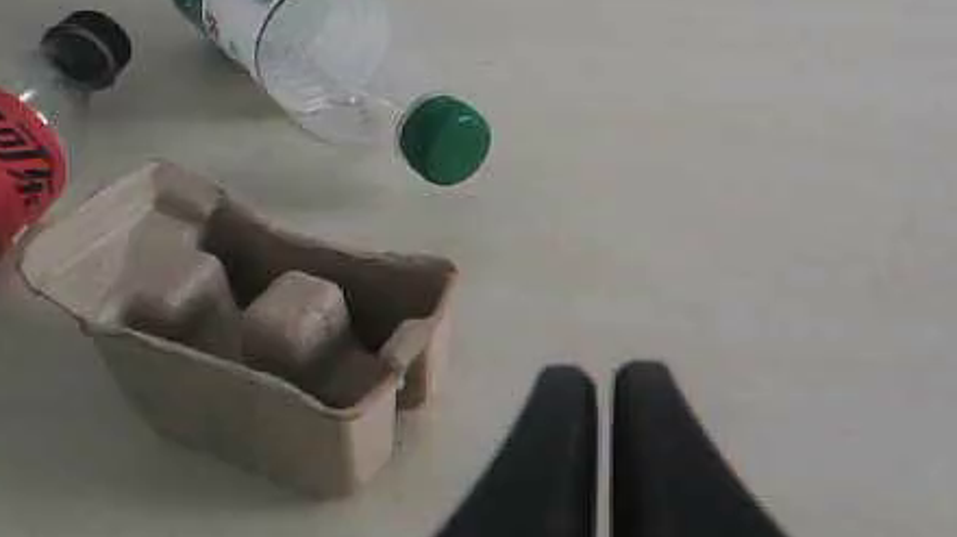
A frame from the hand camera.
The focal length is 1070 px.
What's the sideways correction so the jaws line up with the green-cap bottle near x=312, y=35 in inches? Tell me briefly. -> About 4.8 in left, I think.
How far does the arm still need to advance before the fingertips are even with the green-cap bottle near x=312, y=35 in inches? Tell me briefly. -> Around 13.4 in to go.
